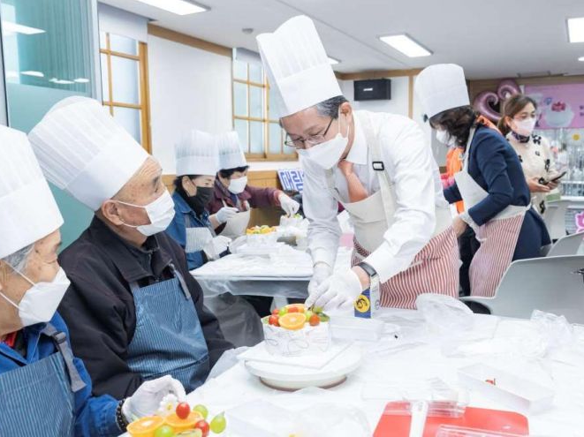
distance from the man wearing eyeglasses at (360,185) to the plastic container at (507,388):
88 centimetres
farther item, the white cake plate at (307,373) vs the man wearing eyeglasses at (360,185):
the man wearing eyeglasses
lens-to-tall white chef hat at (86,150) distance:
203 centimetres
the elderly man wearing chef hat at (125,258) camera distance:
203 centimetres
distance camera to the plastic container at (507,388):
161 centimetres
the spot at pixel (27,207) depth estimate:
165 centimetres
